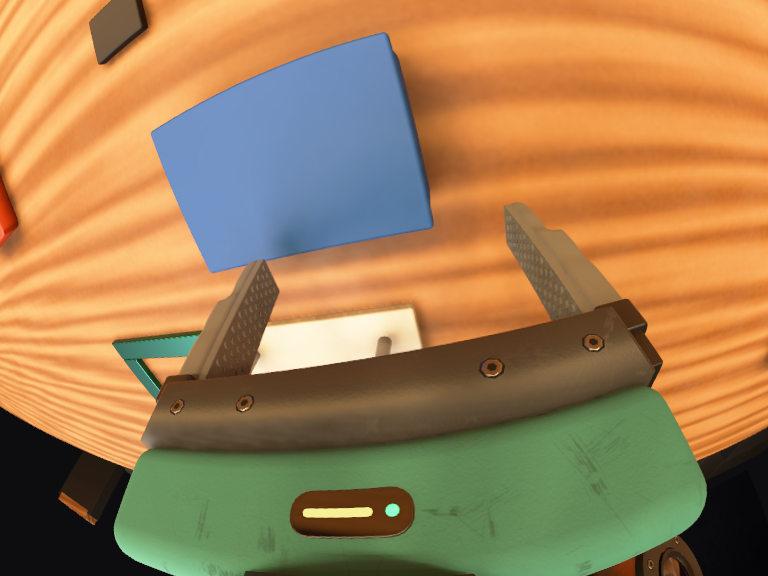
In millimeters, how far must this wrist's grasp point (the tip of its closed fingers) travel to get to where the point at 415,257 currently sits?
58

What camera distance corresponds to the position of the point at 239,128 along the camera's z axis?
134mm

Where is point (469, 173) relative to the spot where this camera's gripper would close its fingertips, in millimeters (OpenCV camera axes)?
(47, -45, 23)

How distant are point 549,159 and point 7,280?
0.689m

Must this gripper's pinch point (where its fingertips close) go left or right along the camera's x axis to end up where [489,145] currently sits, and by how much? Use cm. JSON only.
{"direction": "right", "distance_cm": 5.6}

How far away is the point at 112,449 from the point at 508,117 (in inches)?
36.99

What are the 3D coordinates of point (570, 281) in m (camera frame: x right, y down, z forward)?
(0.055, -0.002, 0.090)

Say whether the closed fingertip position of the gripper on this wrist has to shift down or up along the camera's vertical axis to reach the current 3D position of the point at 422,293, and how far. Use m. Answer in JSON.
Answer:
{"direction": "down", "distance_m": 0.021}

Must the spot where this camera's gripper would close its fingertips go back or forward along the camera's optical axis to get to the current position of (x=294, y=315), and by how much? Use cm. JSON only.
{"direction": "forward", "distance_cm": 9.2}

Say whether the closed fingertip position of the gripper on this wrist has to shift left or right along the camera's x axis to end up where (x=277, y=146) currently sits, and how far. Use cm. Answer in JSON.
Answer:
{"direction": "left", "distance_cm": 4.8}

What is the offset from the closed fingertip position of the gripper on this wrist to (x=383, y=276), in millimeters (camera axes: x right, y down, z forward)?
(0, 10, 65)

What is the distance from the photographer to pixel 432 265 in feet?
0.684

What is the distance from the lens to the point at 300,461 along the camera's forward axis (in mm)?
51

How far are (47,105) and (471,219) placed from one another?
1.182ft

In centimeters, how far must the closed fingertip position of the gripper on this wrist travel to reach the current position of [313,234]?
3.6

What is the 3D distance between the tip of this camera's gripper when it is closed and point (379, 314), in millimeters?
80

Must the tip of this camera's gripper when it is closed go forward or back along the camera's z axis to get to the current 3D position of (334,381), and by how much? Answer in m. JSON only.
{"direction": "back", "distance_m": 0.087}

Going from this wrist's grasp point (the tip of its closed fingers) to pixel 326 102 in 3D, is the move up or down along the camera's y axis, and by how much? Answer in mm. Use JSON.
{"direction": "up", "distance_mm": 60}

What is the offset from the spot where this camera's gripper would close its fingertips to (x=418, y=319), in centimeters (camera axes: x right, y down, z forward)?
(2.4, 3.9, 8.1)

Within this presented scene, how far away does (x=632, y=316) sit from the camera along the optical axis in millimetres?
70
